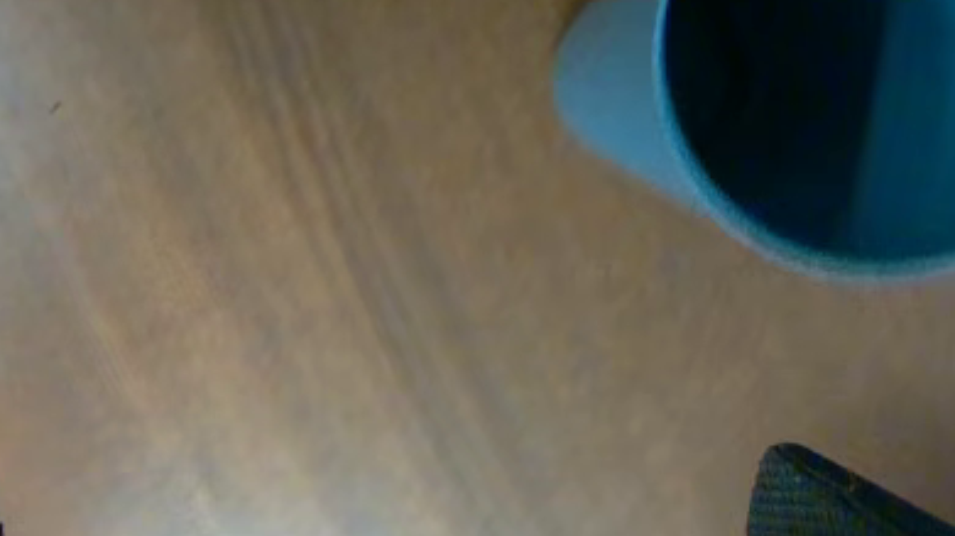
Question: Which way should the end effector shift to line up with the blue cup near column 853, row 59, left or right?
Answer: Right.

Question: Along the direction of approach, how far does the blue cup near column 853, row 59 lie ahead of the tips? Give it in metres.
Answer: 0.168 m.

